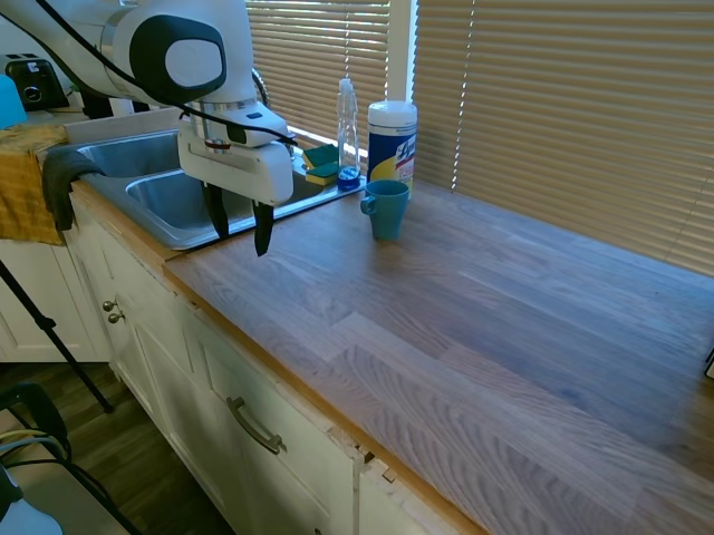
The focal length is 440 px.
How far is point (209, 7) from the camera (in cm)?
46.9
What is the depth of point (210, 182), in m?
0.642
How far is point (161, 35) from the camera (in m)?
0.421
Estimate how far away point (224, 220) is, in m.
0.685
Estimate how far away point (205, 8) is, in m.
0.467
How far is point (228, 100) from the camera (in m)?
0.528
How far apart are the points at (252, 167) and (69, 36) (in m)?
0.228
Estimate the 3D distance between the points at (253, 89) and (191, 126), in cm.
12.1
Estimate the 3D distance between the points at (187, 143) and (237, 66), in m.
0.157
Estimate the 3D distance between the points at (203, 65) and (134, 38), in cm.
6.7
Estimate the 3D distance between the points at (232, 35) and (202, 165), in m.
0.191
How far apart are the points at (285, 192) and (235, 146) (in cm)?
8.2
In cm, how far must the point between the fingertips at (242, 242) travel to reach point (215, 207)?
6.5
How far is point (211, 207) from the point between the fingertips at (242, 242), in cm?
7.0
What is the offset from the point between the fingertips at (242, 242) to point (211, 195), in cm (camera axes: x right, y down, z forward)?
-4.1, -6.9, -2.3
